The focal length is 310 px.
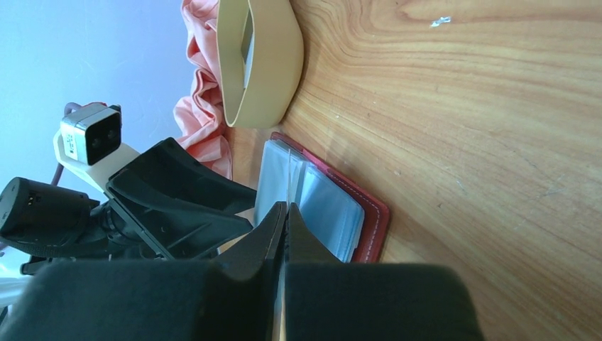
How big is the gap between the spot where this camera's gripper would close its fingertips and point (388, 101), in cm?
7.3

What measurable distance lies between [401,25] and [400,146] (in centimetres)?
5.7

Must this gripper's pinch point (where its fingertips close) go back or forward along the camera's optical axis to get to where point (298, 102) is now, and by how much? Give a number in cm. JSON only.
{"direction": "forward", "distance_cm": 9.6}

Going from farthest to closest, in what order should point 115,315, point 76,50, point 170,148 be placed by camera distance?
point 76,50, point 170,148, point 115,315

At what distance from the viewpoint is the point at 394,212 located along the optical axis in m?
0.142

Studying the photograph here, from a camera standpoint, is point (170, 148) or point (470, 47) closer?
point (470, 47)

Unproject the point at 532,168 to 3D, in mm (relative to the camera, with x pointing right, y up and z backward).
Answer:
(70, 0, -91)

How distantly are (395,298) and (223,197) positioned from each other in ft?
0.961

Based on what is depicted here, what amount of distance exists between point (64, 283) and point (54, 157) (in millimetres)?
806

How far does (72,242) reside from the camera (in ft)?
0.995

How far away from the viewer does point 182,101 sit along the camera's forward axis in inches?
22.50

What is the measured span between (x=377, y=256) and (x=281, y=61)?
0.489 feet

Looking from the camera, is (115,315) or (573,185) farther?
(573,185)

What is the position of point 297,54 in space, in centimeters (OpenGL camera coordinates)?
(-0.1, 8.5, -22.6)

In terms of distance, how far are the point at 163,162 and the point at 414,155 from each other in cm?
25.2

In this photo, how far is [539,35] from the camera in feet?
0.297

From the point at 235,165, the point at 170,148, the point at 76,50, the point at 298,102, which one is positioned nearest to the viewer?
the point at 298,102

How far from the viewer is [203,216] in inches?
10.23

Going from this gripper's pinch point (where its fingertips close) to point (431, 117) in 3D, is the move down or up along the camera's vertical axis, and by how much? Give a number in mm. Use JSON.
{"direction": "up", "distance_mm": 41}

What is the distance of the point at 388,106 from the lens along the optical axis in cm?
15.0

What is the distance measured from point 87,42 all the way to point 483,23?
2.327 ft

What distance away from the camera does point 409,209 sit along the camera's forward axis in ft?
0.441

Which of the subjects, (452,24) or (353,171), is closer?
(452,24)

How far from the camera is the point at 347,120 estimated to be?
0.181 metres

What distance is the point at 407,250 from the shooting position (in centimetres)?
13.4

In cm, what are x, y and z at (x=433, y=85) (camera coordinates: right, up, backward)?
(5.6, 3.4, -12.5)

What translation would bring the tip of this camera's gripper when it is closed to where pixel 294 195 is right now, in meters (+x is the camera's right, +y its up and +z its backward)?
(0.004, 0.001, -0.067)
